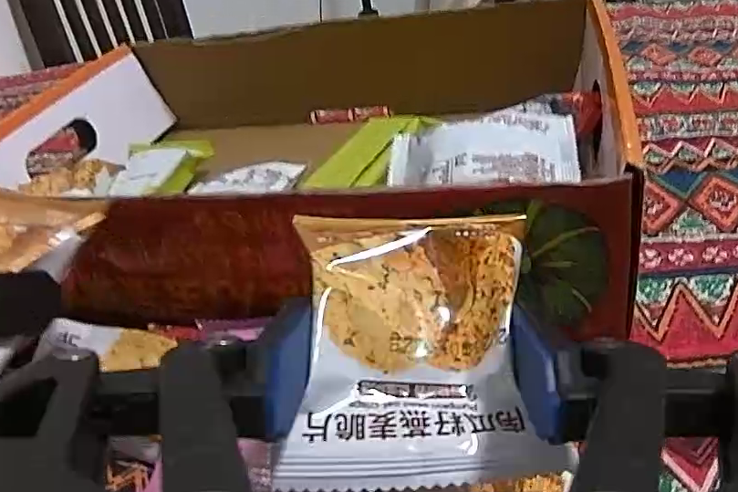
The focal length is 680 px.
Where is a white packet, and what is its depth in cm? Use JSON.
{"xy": [510, 145], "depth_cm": 25.6}
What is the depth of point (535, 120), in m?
0.274
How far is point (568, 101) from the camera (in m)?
0.317
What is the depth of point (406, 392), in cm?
12.0
